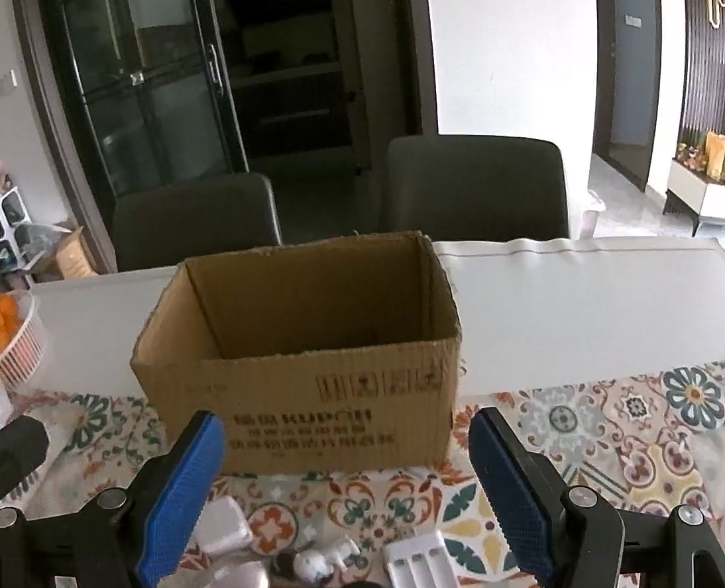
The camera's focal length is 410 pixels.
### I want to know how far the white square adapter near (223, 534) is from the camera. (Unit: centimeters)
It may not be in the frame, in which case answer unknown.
27 centimeters.

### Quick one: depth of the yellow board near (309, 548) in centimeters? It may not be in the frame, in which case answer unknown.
unknown

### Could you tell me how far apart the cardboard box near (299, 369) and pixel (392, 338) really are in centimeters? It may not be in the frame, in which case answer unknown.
19 centimeters.

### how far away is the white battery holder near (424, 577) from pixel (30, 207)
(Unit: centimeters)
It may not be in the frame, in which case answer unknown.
213 centimeters.

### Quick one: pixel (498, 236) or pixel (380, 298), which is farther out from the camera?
Pixel (498, 236).

